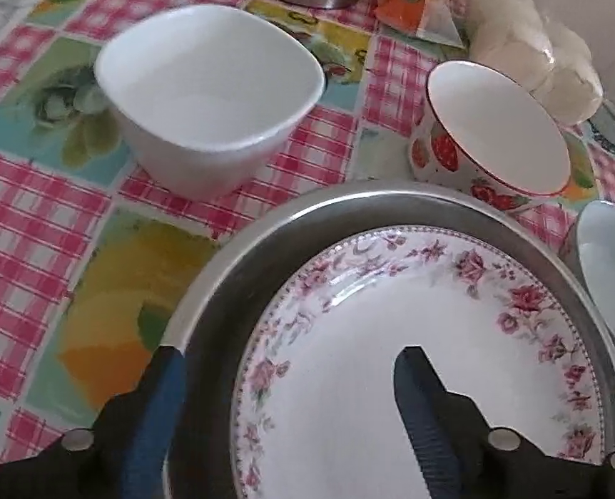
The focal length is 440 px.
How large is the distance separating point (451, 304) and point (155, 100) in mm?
212

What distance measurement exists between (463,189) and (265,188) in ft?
0.379

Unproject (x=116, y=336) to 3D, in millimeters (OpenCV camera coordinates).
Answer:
(-91, 42, 192)

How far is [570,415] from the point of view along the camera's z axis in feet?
0.600

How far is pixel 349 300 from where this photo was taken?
18.9 centimetres

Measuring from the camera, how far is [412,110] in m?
0.321

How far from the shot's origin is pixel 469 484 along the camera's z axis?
6.8cm

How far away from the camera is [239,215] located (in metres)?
0.241

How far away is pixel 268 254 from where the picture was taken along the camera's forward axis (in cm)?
16.6

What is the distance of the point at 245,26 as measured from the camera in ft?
0.773

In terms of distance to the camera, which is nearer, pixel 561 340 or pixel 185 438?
pixel 185 438

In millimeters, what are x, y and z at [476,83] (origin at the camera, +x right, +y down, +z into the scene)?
(120, -116, 277)

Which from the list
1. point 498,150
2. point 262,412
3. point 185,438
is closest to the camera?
point 185,438

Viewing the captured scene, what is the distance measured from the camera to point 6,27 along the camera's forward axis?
10.50 inches

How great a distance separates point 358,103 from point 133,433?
28.4 centimetres

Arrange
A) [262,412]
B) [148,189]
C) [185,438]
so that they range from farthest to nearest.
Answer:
[148,189] > [262,412] > [185,438]

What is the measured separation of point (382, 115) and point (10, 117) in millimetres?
262

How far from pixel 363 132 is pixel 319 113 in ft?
0.108

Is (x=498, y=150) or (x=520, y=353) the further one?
(x=498, y=150)

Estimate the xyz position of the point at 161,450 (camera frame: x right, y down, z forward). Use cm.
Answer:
(-3.1, 4.4, 8.4)

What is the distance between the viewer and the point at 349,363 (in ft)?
0.591

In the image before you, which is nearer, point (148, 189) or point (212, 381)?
point (212, 381)

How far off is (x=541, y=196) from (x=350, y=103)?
152 mm
